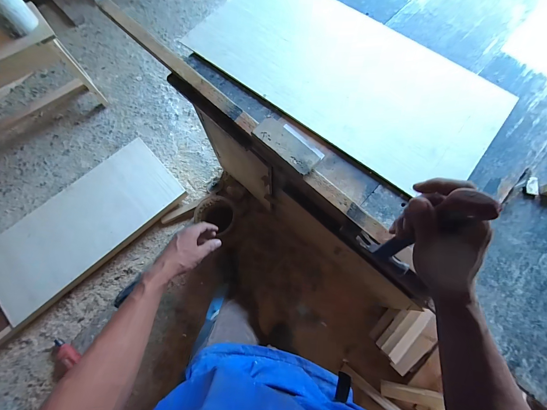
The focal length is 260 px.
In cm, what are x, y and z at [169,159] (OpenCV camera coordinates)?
(-66.0, -28.9, 162.9)

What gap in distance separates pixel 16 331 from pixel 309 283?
57.88 inches

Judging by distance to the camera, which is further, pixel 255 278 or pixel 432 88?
pixel 255 278

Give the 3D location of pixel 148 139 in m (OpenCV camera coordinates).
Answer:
(-0.809, -0.426, 1.667)

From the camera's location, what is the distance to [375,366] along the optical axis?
1162 mm

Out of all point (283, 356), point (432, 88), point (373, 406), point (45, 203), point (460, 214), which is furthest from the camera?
point (45, 203)

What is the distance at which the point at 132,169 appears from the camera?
1.509 meters

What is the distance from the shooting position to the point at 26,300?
50.32 inches

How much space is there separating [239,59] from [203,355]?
2.792 ft

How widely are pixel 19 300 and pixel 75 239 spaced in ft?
1.185

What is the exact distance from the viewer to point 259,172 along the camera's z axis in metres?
0.952

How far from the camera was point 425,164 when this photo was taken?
0.733 metres

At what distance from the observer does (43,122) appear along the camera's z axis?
1.677m

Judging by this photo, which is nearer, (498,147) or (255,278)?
(498,147)

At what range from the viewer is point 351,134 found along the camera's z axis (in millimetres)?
755

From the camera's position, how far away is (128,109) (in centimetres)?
171.9

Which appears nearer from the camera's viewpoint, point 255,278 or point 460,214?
point 460,214

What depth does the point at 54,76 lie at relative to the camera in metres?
1.758

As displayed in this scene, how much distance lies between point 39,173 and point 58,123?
36.4 cm

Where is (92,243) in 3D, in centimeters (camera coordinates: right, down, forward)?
(-99.5, 21.1, 141.0)

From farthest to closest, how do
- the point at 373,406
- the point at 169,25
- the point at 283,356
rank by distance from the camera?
the point at 169,25, the point at 373,406, the point at 283,356

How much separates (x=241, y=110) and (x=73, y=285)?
1322 millimetres

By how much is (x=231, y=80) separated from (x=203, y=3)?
175.4 cm
